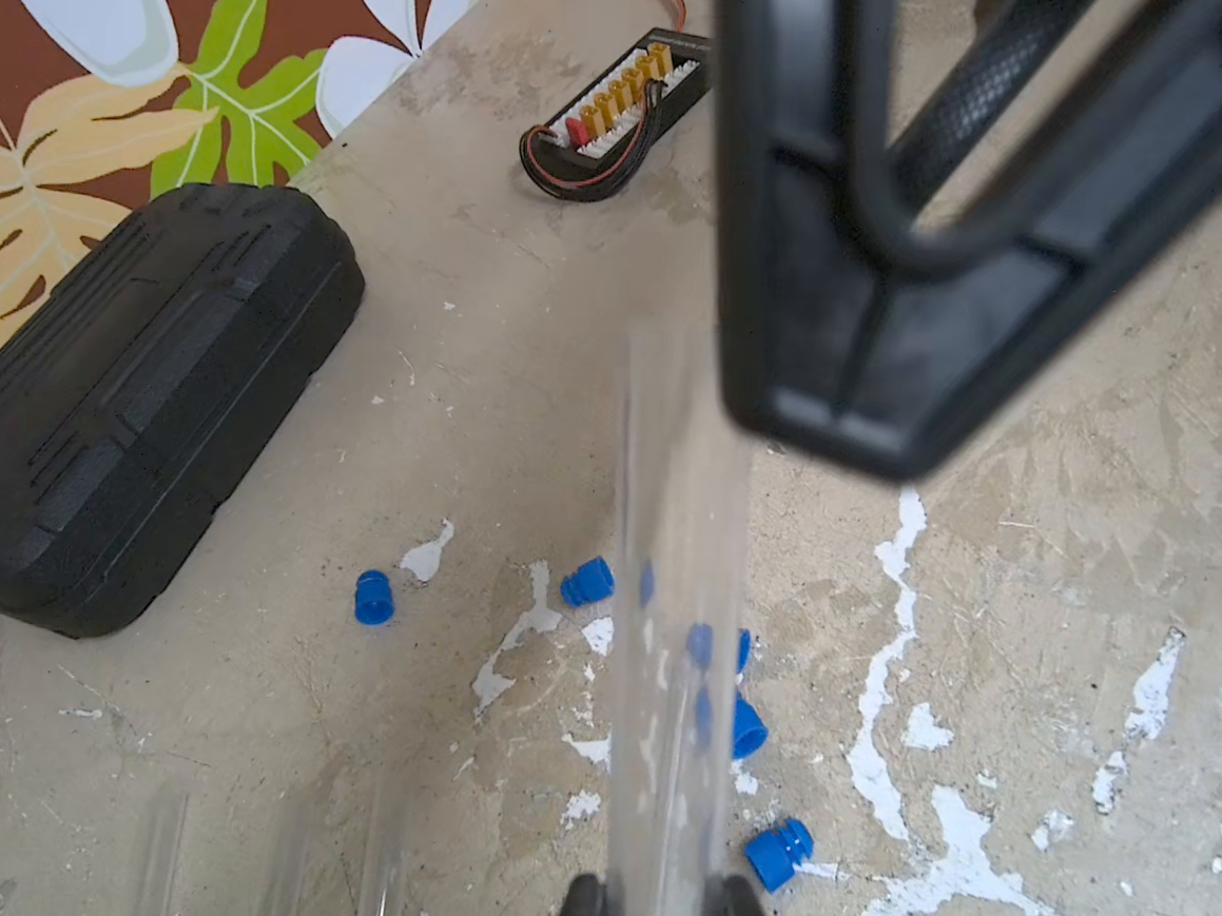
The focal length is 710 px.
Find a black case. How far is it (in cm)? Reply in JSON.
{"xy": [61, 481], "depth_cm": 31.2}
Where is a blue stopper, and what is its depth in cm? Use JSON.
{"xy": [778, 850], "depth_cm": 22.9}
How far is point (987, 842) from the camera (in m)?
0.229
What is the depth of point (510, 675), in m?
0.294
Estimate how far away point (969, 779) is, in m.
0.240
